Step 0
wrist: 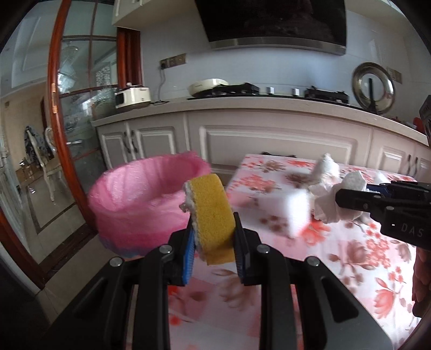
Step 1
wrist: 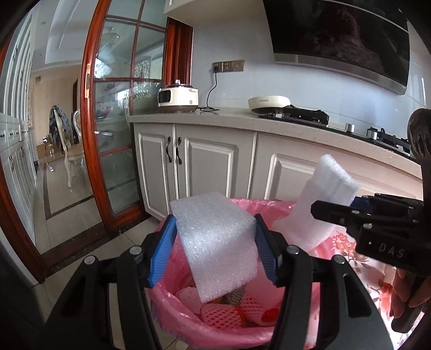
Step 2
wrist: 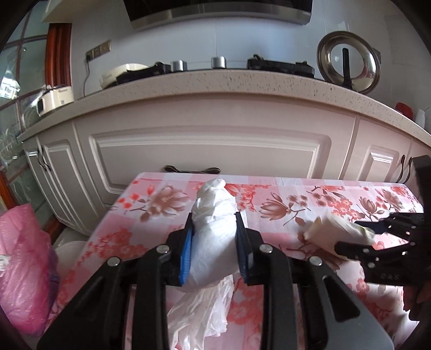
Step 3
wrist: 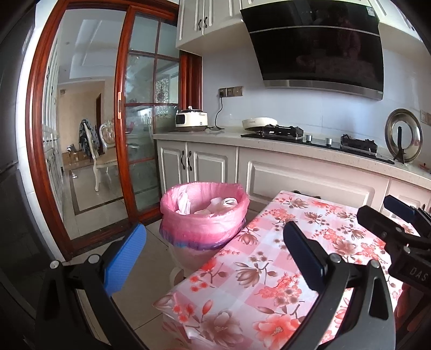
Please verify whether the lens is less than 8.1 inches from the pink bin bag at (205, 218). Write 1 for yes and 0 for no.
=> 0
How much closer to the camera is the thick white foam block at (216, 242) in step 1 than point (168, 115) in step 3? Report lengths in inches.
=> 56.0 inches
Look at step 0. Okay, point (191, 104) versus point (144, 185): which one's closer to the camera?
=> point (144, 185)
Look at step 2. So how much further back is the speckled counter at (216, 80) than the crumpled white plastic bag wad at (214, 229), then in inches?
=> 5.9 inches
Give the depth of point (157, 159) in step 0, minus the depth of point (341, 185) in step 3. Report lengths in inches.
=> -5.1 inches
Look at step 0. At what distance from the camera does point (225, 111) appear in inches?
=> 22.7 inches
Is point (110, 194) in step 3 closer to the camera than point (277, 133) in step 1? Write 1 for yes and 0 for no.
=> 0
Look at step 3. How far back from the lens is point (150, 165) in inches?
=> 59.2 inches
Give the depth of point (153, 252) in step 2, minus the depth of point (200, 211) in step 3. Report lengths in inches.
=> -17.7 inches
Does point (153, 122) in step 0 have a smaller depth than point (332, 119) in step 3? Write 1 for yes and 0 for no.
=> 1
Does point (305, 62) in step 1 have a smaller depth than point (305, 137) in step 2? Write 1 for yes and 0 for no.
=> 0
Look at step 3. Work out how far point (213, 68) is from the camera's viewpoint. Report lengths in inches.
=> 55.4 inches
